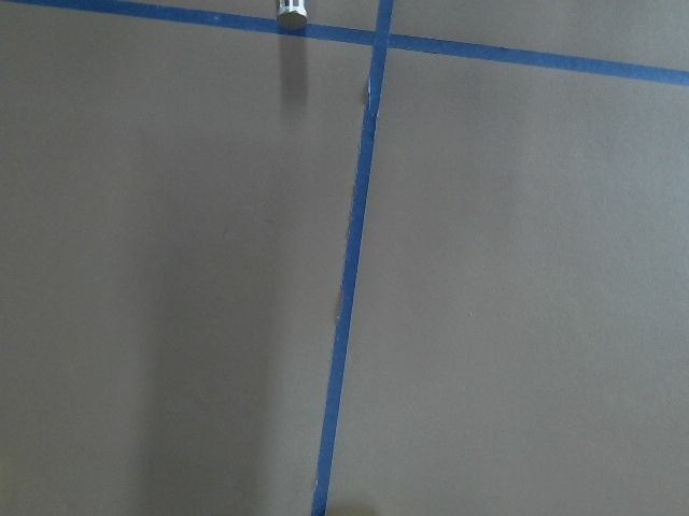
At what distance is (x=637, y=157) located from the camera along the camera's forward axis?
352 mm

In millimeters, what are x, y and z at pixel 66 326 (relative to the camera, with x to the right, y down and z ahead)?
(-201, 50, 357)

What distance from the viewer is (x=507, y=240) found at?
0.354 metres

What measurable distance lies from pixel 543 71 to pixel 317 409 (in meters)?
0.289

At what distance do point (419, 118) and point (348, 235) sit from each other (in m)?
0.097

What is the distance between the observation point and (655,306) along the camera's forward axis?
353mm

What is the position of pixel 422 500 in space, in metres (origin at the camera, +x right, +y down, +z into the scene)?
(0.055, 0.175, 0.356)

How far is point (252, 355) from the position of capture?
0.356 metres

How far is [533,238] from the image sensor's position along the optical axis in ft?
1.159

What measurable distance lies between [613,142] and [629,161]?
18 mm

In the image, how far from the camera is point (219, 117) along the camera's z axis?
355 mm

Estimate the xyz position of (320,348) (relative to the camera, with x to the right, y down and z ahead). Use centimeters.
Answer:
(-1.8, 6.6, 35.6)

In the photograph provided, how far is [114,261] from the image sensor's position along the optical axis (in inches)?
14.03

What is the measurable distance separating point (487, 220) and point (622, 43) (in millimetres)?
158

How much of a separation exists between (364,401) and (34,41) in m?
0.350

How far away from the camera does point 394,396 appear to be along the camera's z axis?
35.5 centimetres

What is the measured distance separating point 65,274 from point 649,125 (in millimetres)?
430

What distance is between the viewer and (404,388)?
0.355m
